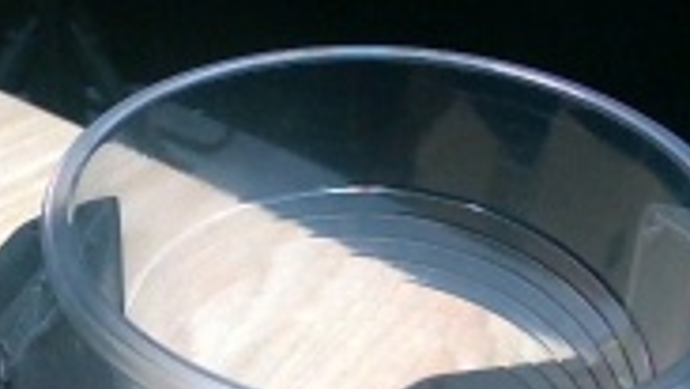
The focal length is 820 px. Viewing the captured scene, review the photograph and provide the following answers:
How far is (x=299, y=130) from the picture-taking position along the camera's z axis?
0.122 m

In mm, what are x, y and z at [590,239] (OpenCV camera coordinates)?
(32, 6, 109)

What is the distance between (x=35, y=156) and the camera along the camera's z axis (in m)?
0.452

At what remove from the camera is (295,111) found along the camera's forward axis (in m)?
0.119

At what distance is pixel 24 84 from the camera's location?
1385 mm

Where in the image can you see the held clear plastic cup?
[390,364]

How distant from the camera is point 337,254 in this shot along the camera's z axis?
13.0cm

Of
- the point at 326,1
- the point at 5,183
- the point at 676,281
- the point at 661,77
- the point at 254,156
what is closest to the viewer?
the point at 676,281

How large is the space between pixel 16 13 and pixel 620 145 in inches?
55.67

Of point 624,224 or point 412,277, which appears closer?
point 624,224

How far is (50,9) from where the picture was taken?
132.2 centimetres

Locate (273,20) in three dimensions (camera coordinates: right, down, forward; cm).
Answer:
(-10.1, -24.0, 114.6)

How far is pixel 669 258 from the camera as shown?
0.093m

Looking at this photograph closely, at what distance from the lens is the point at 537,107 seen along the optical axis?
0.114m

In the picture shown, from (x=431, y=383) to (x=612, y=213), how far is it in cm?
4.4

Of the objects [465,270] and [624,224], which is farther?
[465,270]

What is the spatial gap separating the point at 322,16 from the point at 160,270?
1.023 m

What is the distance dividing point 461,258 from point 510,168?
0.057 feet
